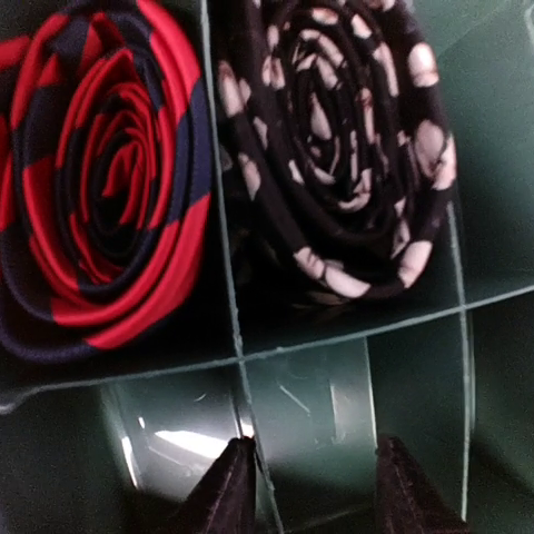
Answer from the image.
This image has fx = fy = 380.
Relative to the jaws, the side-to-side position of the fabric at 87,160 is 61 millimeters to the left.
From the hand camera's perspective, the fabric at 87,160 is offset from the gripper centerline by 74 millimeters up.
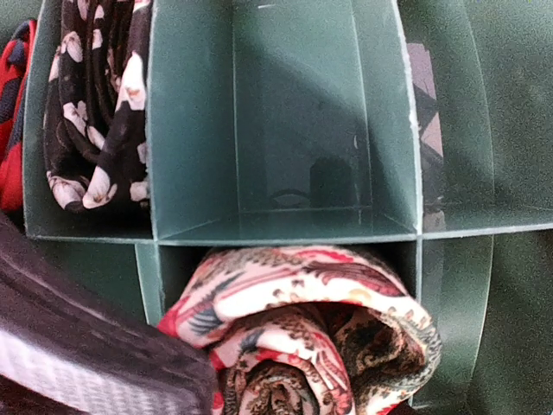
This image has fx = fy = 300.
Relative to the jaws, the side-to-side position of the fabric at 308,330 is 4 millimeters to the right.
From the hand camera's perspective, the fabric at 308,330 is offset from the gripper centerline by 41 millimeters up.
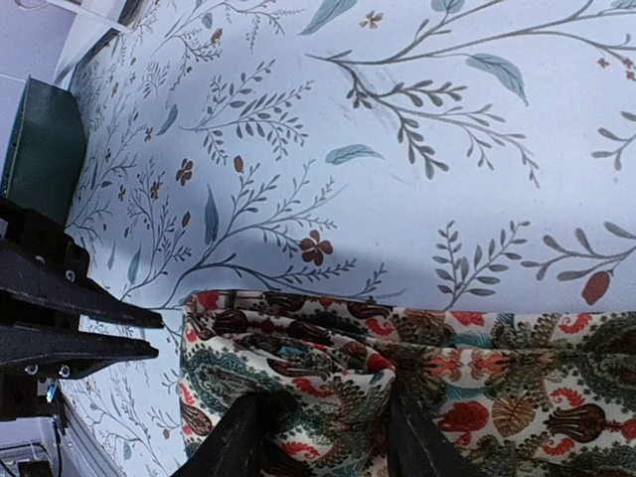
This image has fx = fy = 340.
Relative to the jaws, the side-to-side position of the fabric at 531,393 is 60 millimeters to the right.
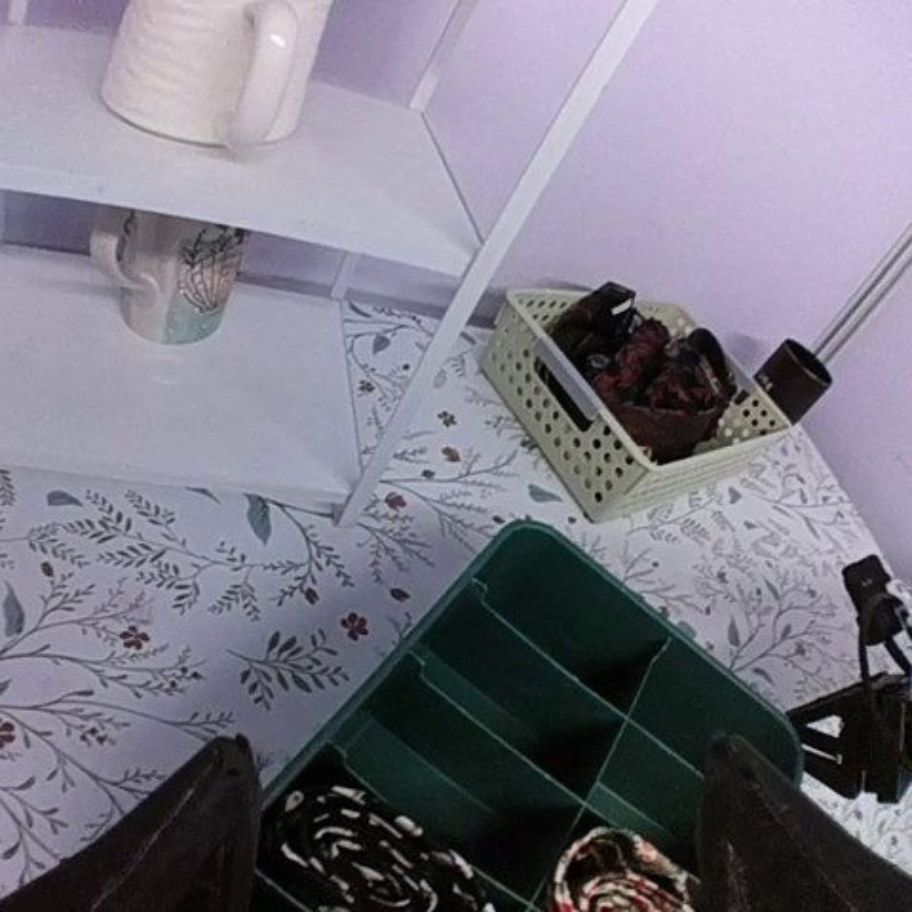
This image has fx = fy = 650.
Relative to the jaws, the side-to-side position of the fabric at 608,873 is 61 millimeters to the right.
